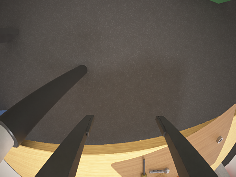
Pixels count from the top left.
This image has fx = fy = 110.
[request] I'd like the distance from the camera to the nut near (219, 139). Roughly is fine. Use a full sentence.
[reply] The distance between the camera and the nut near (219, 139) comes out to 185 mm.
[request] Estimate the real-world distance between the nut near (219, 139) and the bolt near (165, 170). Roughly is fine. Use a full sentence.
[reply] From the nut near (219, 139) to the bolt near (165, 170) it is 169 mm.
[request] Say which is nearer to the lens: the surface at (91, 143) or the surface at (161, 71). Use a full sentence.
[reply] Of the surface at (91, 143) and the surface at (161, 71), the shallower in depth is the surface at (161, 71).
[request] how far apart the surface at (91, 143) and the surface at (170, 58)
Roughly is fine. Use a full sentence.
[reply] From the surface at (91, 143) to the surface at (170, 58) it is 1213 mm.
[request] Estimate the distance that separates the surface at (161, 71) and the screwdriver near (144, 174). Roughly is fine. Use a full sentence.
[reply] The vector from the surface at (161, 71) to the screwdriver near (144, 174) has a length of 823 mm.
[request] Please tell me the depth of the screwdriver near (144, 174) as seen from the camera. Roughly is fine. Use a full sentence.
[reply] The estimated depth of the screwdriver near (144, 174) from the camera is 205 mm.
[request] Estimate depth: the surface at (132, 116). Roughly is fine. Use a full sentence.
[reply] Looking through the camera, the surface at (132, 116) is about 1029 mm away.
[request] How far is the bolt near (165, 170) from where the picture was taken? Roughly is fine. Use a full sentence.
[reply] Along the camera's viewing axis, the bolt near (165, 170) is 207 mm out.
